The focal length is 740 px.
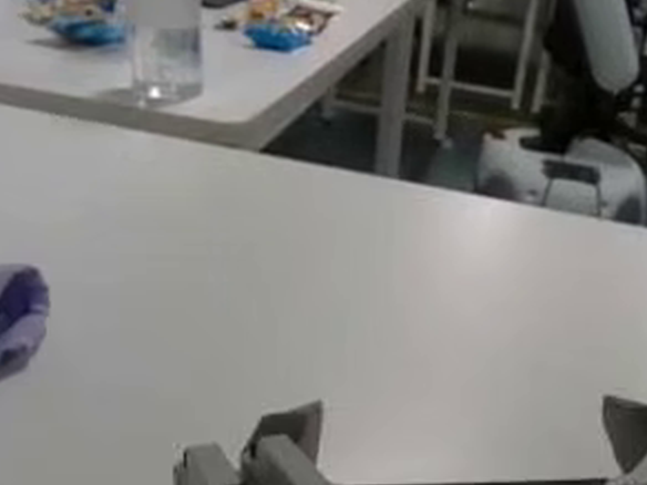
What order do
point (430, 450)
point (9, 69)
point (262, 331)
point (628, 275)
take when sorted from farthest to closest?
point (9, 69), point (628, 275), point (262, 331), point (430, 450)

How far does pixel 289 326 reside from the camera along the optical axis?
0.45 meters

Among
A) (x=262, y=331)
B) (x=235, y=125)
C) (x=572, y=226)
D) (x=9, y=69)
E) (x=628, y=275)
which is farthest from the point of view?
(x=9, y=69)

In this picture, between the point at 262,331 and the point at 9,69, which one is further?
the point at 9,69

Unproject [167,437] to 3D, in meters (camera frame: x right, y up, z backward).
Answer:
(-0.072, -0.093, -0.365)

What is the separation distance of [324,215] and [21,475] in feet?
1.00

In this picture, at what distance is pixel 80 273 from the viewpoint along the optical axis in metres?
0.50

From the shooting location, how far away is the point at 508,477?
0.34 m

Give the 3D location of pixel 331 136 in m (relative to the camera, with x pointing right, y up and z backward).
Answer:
(0.048, 0.437, -3.160)

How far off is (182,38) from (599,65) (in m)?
1.69

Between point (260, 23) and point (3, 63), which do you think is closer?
point (3, 63)

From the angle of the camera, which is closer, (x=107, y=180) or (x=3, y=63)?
(x=107, y=180)

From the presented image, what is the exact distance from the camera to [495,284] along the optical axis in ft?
1.65

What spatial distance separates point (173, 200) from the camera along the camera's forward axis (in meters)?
0.60

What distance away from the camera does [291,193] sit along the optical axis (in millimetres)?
624

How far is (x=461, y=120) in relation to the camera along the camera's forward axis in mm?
3526

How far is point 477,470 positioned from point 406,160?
8.849 feet

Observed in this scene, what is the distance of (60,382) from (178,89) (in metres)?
0.47

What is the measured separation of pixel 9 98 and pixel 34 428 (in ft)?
1.74

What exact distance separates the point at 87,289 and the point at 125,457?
6.07 inches

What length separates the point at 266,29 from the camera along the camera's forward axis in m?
1.07

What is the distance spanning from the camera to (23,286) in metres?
0.44

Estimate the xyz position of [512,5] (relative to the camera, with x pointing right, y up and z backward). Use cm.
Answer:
(137.0, 171.1, -528.0)
